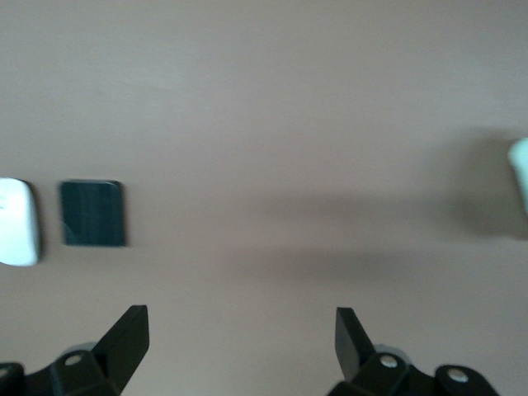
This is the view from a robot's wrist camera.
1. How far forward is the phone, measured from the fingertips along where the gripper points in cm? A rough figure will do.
23
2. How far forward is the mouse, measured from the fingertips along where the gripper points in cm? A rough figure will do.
23
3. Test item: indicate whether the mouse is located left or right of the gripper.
left
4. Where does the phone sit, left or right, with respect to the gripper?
left
